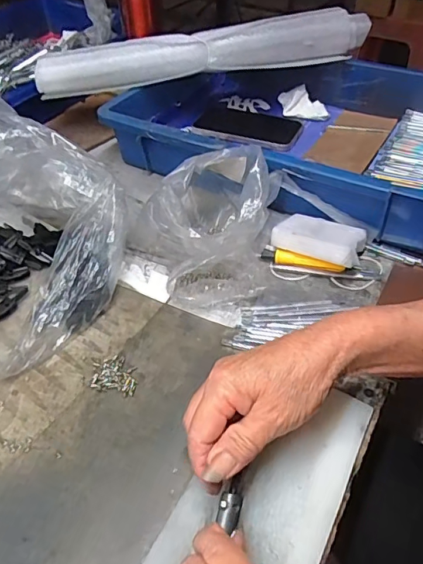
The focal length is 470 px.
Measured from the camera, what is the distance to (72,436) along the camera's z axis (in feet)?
1.171

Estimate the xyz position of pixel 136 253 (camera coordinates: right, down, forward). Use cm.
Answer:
(-7.9, -3.1, 49.4)

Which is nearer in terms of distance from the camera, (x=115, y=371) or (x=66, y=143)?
(x=115, y=371)

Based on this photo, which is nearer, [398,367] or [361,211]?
[398,367]

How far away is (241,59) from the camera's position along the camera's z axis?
1.934 feet

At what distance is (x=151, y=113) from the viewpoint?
2.100 ft

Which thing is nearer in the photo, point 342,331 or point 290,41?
point 342,331

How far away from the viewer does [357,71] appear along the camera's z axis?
60.9 centimetres

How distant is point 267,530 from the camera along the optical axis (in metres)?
0.297

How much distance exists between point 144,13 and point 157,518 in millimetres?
647

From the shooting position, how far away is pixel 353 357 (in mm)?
288

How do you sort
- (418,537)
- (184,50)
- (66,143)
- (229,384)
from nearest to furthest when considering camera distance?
(229,384) < (418,537) < (66,143) < (184,50)

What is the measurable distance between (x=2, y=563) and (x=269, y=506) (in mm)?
171

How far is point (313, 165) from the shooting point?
45.2cm

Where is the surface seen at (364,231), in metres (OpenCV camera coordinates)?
(0.150, -0.050, 0.458)

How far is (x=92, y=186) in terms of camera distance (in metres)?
0.428

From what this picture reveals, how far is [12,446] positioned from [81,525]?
8.3 centimetres

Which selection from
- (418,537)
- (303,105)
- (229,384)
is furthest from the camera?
(303,105)

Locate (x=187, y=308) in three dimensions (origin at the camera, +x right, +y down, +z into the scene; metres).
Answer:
(-0.022, 0.024, 0.436)

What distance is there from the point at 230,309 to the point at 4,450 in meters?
0.213

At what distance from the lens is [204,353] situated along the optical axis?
1.320ft

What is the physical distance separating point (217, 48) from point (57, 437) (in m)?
0.482

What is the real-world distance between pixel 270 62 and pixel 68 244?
0.371m
